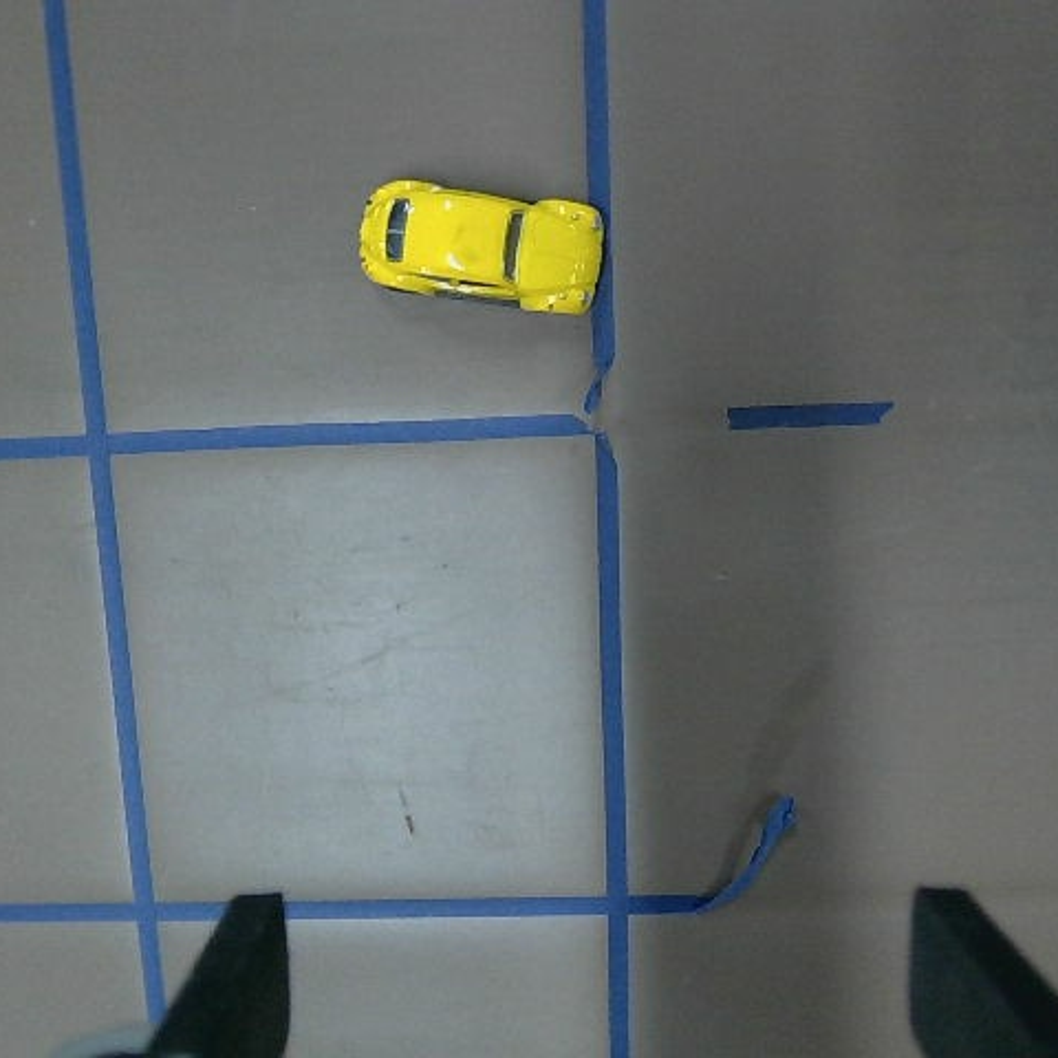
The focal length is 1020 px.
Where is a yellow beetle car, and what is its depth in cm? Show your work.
Location: (435, 241)
Edges: (360, 230), (600, 262)
Size in the image = √((600 - 360)² + (262 - 230)²) = 242 px
Real size ≈ 10.7 cm
Distance from the camera = focal length · real size / size in the image = 1020 · 10.7 / 242 = 45.1 cm
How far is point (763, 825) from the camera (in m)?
0.504
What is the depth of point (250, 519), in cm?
49.3
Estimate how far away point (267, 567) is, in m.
0.496
